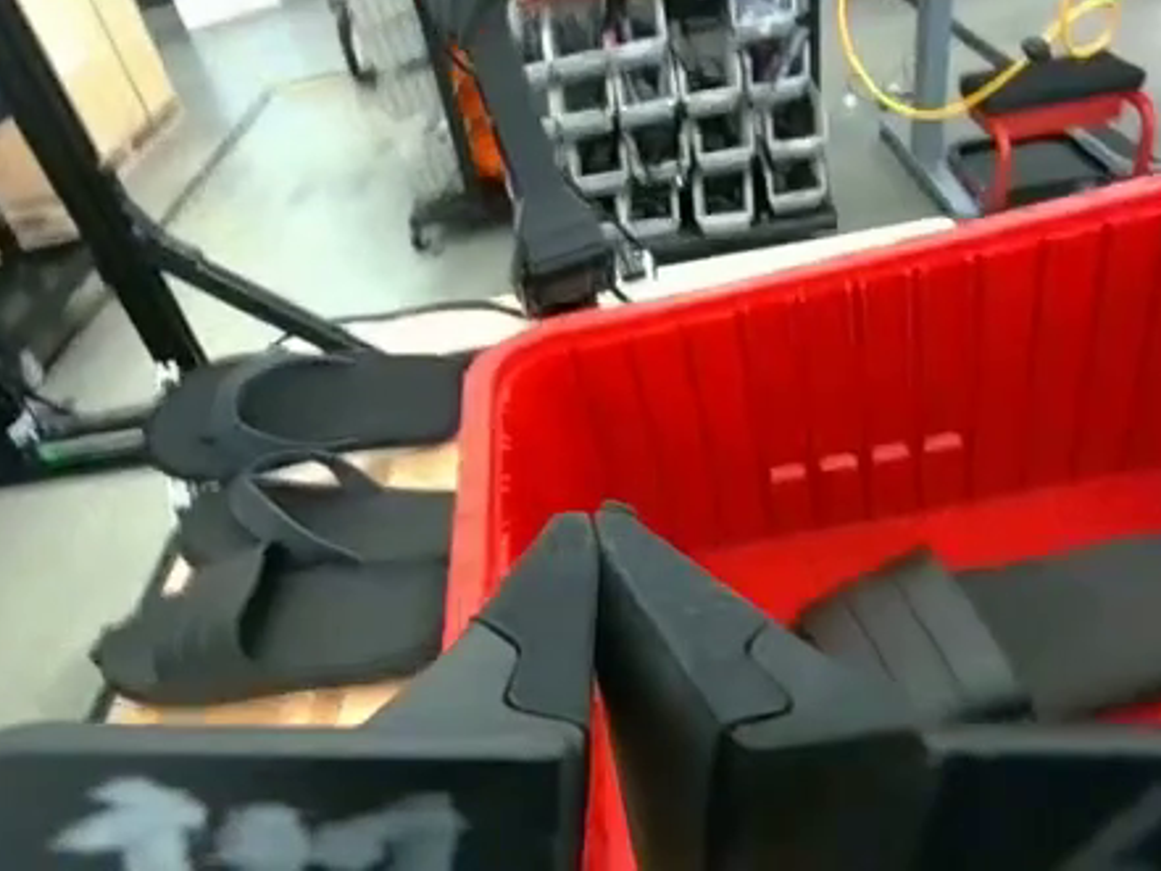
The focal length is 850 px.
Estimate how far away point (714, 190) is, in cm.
231.7
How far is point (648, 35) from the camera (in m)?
2.106
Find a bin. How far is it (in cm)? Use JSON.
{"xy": [1041, 382], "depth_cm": 49.0}
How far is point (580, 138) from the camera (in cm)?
225.7
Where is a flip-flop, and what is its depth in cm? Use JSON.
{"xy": [256, 409], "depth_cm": 71.6}
